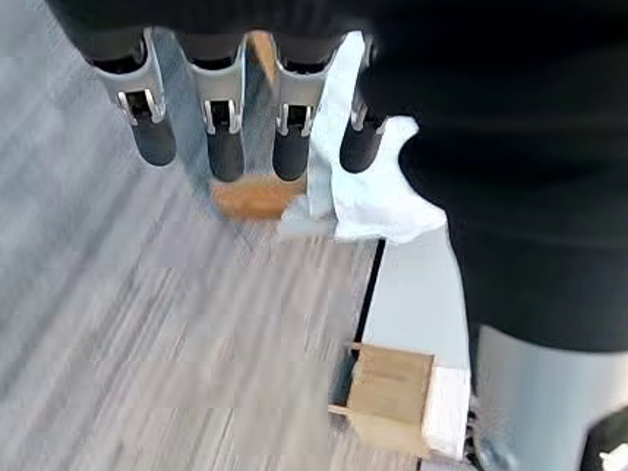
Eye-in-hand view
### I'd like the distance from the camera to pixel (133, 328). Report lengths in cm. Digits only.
86

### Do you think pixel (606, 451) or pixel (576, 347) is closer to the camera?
pixel (576, 347)

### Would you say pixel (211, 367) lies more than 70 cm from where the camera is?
yes

